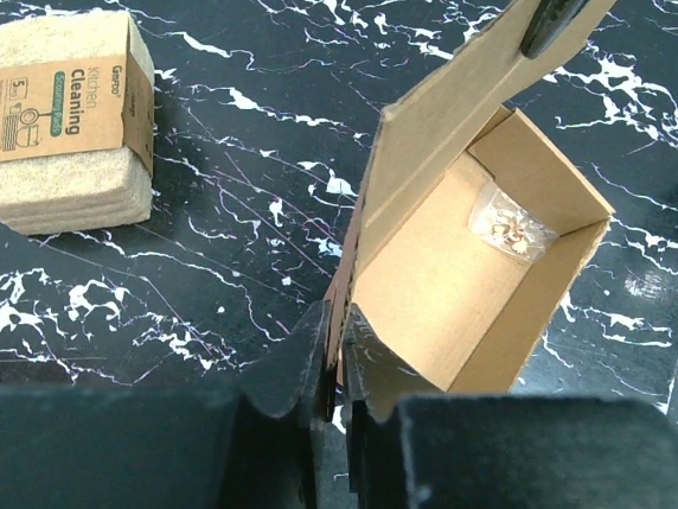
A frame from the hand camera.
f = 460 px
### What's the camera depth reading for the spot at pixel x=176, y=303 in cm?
32.0 cm

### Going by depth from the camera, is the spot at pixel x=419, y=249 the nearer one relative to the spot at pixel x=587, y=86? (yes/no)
yes

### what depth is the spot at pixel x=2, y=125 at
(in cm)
30.9 cm

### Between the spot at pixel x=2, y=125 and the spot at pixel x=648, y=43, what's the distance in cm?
49.4 cm

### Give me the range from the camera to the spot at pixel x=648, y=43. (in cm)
37.5 cm

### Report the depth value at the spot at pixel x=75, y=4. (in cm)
40.9 cm

